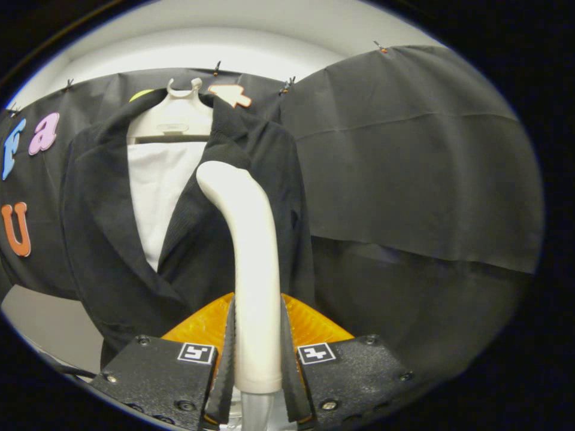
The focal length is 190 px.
Input: Check: the garment steamer at (247,239) nearer than 80 mm to camera?
(1) No
(2) Yes
Output: 1
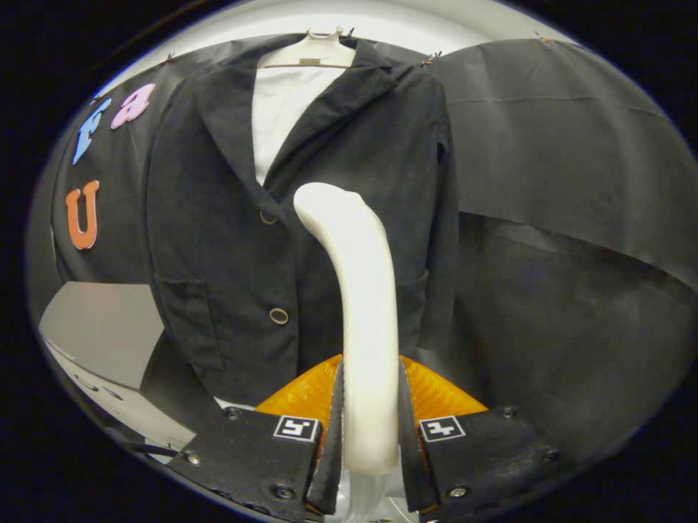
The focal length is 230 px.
Input: Check: the white shirt at (278,108) nearer than 400 mm to camera?
(1) Yes
(2) No
Output: 1
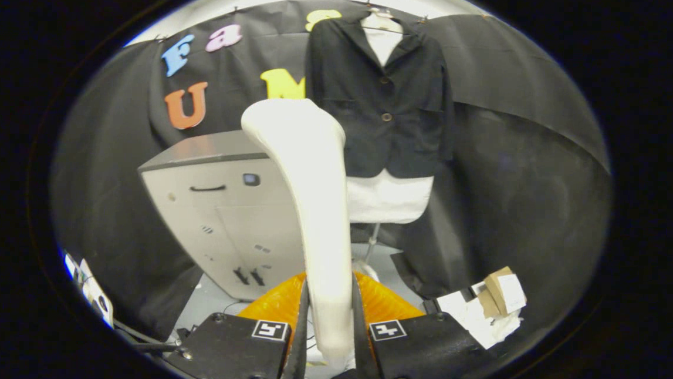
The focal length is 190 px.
Input: Check: the thin stand pole at (372,242) nearer than 700 mm to camera?
(1) Yes
(2) No
Output: 2
